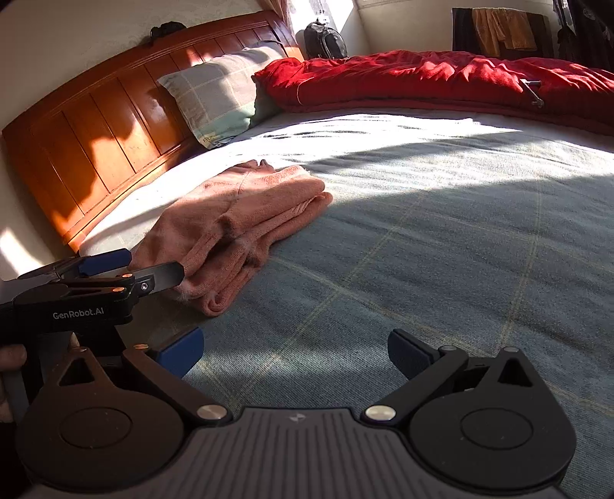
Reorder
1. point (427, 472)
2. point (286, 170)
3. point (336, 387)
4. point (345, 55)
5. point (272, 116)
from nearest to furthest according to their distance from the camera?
point (427, 472), point (336, 387), point (286, 170), point (272, 116), point (345, 55)

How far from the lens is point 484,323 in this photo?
19.2 centimetres

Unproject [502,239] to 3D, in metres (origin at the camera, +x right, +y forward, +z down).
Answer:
(0.216, 0.243, -0.027)

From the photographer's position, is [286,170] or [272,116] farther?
[272,116]

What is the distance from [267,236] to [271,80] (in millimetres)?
968

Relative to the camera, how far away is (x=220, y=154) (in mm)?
836

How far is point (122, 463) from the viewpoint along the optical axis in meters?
0.036

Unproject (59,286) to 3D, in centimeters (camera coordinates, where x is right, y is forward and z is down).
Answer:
(-15.2, 13.6, 1.4)

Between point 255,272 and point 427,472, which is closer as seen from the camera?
point 427,472

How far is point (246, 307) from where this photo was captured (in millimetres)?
294

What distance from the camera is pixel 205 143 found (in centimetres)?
96.2

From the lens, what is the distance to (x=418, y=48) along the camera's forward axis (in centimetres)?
165.5

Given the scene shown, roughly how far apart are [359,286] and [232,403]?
15.8 cm

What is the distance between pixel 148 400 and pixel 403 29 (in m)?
2.665

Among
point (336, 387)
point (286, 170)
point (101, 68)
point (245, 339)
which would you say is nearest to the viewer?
point (336, 387)

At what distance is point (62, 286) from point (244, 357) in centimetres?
16.5

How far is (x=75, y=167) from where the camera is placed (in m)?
0.724

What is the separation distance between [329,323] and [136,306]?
0.975 feet

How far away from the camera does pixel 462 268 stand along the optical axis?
0.240 m

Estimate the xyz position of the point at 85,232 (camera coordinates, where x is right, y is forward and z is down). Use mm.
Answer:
(-744, 802, -115)

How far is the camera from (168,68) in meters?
0.872

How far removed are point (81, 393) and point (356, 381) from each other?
0.184 meters

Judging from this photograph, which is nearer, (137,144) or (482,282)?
(482,282)
